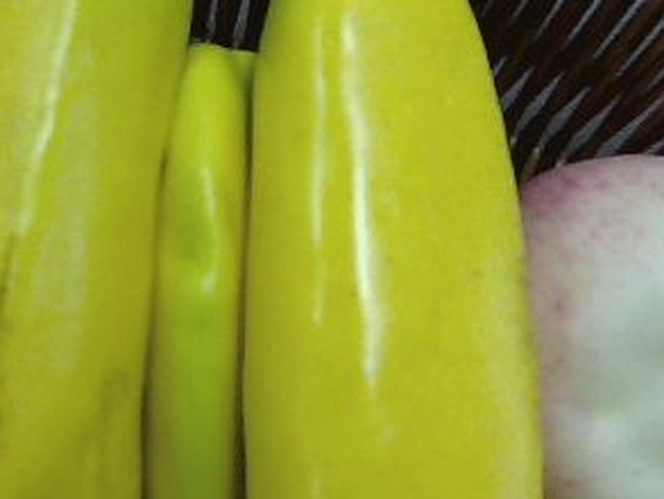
The range offset of point [492, 48] beyond point [531, 298] is 2 inches.
The camera is separated from point [637, 218] by 6 inches.
The distance between the lens and point [597, 85] is 8 inches.
From the viewpoint of this photo, point [479, 153] is 6 inches away.
Point [130, 82] appears at a camera distance of 5 inches.
Looking through the camera, point [152, 259] is about 6 inches away.
The actual distance between point [130, 82] and point [479, 153] is close to 2 inches.
